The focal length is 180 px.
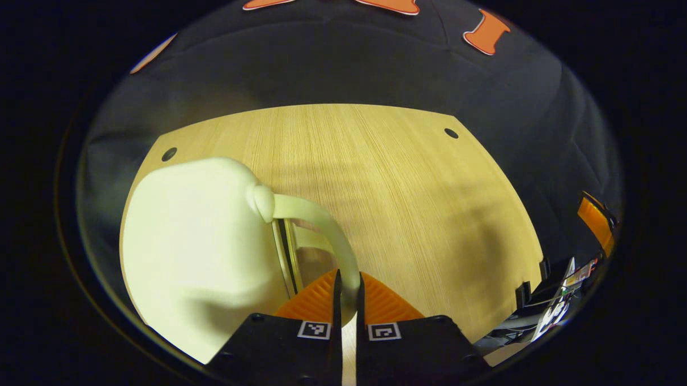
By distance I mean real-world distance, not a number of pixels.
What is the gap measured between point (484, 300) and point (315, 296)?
327 mm

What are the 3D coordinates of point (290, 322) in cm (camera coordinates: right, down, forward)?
(-2.8, 7.3, 6.6)

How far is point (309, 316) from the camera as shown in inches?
3.17

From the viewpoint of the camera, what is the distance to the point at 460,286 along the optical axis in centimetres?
22.1

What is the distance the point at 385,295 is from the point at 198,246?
5.86 inches

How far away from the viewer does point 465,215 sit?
1.010 ft

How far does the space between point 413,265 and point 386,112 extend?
0.449m

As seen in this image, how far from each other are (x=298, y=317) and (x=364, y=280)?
0.066m

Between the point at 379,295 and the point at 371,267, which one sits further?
the point at 371,267

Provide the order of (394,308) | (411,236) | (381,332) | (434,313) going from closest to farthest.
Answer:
1. (381,332)
2. (394,308)
3. (434,313)
4. (411,236)

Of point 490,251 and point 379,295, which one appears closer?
point 379,295

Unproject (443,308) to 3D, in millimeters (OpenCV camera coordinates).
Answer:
(157, 207, 199)

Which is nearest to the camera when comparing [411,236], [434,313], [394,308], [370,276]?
[394,308]

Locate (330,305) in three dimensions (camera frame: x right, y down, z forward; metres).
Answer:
(-0.009, 0.080, 0.092)

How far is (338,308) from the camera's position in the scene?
0.291ft

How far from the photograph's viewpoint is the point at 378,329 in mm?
63

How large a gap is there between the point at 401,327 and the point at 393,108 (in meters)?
0.574

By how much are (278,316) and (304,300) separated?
0.024 meters

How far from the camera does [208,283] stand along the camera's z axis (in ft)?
0.331

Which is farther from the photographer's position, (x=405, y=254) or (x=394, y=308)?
(x=405, y=254)

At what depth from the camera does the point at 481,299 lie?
0.200 m

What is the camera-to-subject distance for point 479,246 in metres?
0.267

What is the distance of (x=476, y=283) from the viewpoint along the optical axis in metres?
0.223
